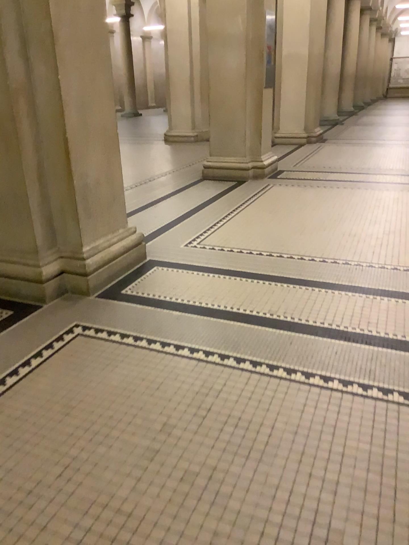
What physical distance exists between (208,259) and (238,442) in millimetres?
1941

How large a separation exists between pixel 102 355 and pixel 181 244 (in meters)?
1.71

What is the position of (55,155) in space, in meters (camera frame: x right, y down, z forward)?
(-0.89, -0.67, 2.72)

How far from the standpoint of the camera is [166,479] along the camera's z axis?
1.51 m

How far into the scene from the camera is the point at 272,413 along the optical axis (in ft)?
5.94

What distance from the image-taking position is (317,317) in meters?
2.56

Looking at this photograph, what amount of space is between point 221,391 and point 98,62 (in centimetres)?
209

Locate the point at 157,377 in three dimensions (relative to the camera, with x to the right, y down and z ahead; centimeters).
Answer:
(-21, 50, 206)

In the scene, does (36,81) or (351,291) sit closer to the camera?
(36,81)

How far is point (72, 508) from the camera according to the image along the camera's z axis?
142 centimetres

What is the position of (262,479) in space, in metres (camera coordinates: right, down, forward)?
(0.19, 0.71, 1.51)

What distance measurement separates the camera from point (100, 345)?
2.35 metres

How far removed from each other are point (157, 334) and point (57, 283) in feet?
2.69

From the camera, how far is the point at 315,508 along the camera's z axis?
1.39 m

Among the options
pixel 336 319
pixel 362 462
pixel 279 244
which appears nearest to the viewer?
pixel 362 462

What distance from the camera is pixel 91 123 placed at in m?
2.78

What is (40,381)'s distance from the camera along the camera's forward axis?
2064mm

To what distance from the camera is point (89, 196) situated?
2854mm

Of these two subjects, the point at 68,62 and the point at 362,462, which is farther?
the point at 68,62

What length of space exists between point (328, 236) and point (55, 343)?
2.49m

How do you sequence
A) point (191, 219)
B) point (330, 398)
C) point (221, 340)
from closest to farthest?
point (330, 398)
point (221, 340)
point (191, 219)

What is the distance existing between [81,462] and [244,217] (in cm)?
326
